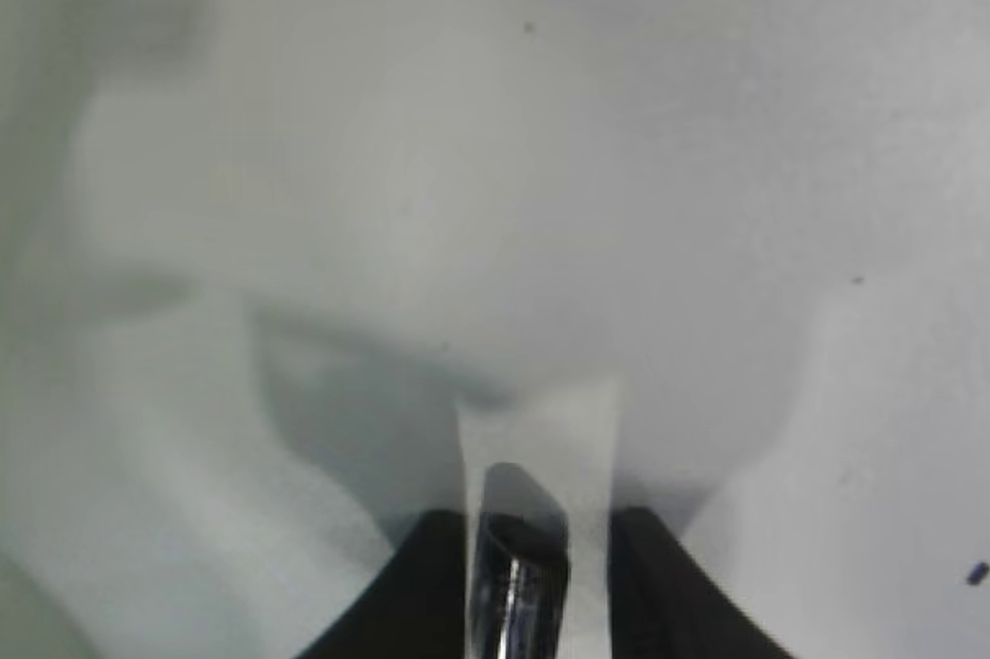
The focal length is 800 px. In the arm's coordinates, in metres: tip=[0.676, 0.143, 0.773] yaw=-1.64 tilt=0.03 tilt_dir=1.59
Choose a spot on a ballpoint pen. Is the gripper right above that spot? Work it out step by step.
Ballpoint pen: pixel (506, 648)
Where the gripper would land: (540, 569)
Gap right in the picture ≈ -0.005 m
Gap up in the picture ≈ -0.003 m
Picture right, in the arm's axes = (cos(yaw), sin(yaw)) = (cos(-1.64), sin(-1.64)) = (-0.069, -0.998)
Picture up, in the arm's axes = (-sin(yaw), cos(yaw)) = (0.998, -0.069)
Move = gap right · picture right + gap up · picture up = -0.005 · (-0.069, -0.998) + (-0.003) · (0.998, -0.069) = (-0.003, 0.005) m
Goal = tip + move = (0.676, 0.143) + (-0.003, 0.005) = (0.673, 0.148) m
Length of the move = √((-0.003)² + 0.005²) = 0.006 m
Lined up (within 0.02 m)? 0.006 < 0.02, so yes
